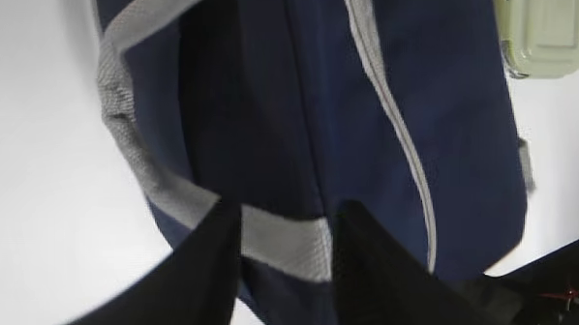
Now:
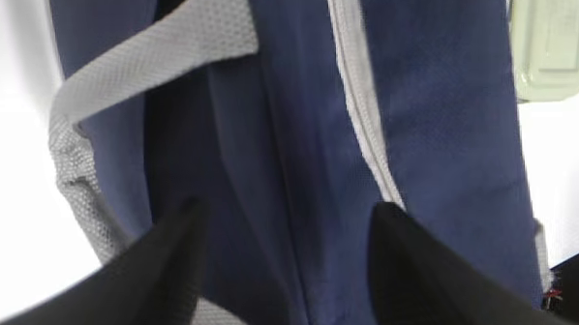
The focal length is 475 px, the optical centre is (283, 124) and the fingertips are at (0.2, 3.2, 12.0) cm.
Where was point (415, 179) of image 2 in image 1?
[411, 91]
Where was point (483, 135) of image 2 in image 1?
[471, 51]
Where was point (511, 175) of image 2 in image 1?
[495, 87]
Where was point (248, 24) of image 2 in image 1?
out of view
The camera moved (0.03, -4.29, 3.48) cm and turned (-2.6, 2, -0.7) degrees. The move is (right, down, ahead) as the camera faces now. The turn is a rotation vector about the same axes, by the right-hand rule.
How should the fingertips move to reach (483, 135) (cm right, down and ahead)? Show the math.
Match in image 1: (471, 51)
Lens distortion: small
Corrected for the turn = (471, 51) rotated by (2.6, -2, 0.7) degrees = (454, 32)
Shift in y = 32 - 135 = -103 px
Pixels from centre = 32 - 124 = -92 px
Depth = (focal length * move down - pixels from centre * move ahead) / shift = (475 * (-4.29) - (-92) * 3.48) / (-103) = (-2037.75 - (-320.16)) / (-103) = -1717.59 / (-103) = 16.7 cm
Right of the camera = (x - centre x) * depth / focal length = (483 - 283) * 16.7 / 475 = 7.0 cm
Down from the camera = (y - centre y) * depth / focal length = (135 - 124) * 16.7 / 475 = 0.4 cm
Offset = (right, down, depth) - fingertips = (7.0, 0.4, 16.7) - (0.2, 3.2, 12.0) = (6.8, -2.8, 4.7) cm
Between the fingers? no
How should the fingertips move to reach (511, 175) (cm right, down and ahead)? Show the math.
Match in image 1: (495, 87)
Lens distortion: small
Corrected for the turn = (495, 87) rotated by (2.6, -2, 0.7) degrees = (477, 68)
Shift in y = 68 - 175 = -107 px
Pixels from centre = 68 - 124 = -56 px
Depth = (focal length * move down - pixels from centre * move ahead) / shift = (475 * (-4.29) - (-56) * 3.48) / (-107) = (-2037.75 - (-194.88)) / (-107) = -1842.87 / (-107) = 17.2 cm
Right of the camera = (x - centre x) * depth / focal length = (511 - 283) * 17.2 / 475 = 8.3 cm
Down from the camera = (y - centre y) * depth / focal length = (175 - 124) * 17.2 / 475 = 1.8 cm
Offset = (right, down, depth) - fingertips = (8.3, 1.8, 17.2) - (0.2, 3.2, 12.0) = (8.1, -1.4, 5.2) cm
Between the fingers? no
